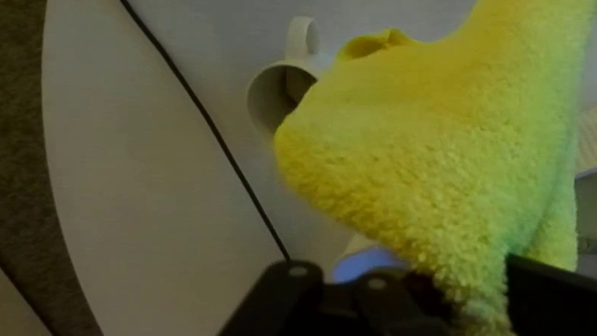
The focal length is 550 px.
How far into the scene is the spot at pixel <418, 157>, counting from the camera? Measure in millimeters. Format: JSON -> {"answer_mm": 139}
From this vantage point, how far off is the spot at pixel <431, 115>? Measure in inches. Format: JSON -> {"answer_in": 5.9}
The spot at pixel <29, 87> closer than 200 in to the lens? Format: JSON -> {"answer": true}
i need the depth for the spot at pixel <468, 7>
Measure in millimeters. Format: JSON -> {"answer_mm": 510}
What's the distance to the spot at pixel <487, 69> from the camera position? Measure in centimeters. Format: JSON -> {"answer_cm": 15.8}
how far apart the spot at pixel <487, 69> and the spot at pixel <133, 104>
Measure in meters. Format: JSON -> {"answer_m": 0.571}
